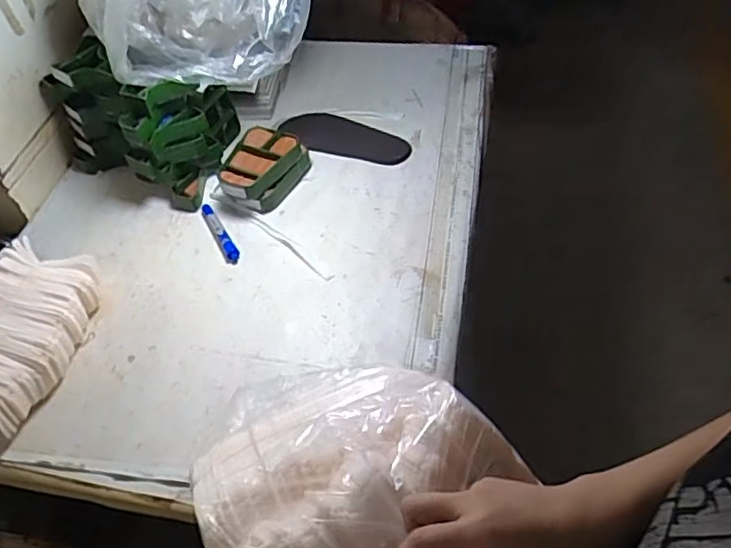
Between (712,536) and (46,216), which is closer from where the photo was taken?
(712,536)

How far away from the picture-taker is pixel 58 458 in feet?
2.491

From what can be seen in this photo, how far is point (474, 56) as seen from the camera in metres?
1.218

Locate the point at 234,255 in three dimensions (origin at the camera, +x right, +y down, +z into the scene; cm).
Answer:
(-20.3, -2.8, 95.7)

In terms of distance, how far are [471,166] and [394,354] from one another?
1.280 feet

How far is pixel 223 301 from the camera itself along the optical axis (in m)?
0.906

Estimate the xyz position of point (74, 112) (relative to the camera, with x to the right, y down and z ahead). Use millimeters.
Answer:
(-501, -278, 1066)

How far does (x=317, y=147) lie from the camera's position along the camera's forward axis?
3.645ft

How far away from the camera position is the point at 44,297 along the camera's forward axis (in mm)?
840

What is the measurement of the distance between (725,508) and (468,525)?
0.518 ft

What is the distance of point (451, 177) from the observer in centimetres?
102.2

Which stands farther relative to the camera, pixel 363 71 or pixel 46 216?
pixel 363 71

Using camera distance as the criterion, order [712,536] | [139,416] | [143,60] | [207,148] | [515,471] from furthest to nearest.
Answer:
[207,148], [143,60], [139,416], [515,471], [712,536]

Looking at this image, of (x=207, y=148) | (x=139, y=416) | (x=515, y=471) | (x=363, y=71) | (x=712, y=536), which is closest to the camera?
(x=712, y=536)

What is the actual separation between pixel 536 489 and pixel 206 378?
503mm

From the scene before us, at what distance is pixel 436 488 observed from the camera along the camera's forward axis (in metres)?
0.472

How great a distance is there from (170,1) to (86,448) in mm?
677

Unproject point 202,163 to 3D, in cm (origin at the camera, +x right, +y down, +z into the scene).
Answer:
(-28.2, -19.2, 107.0)

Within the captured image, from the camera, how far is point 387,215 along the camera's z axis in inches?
38.73

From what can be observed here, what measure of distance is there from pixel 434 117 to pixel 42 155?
0.682 meters

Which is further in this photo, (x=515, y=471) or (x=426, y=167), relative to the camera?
(x=426, y=167)

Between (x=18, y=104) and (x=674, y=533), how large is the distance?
107.4 cm

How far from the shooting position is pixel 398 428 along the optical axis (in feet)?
1.789
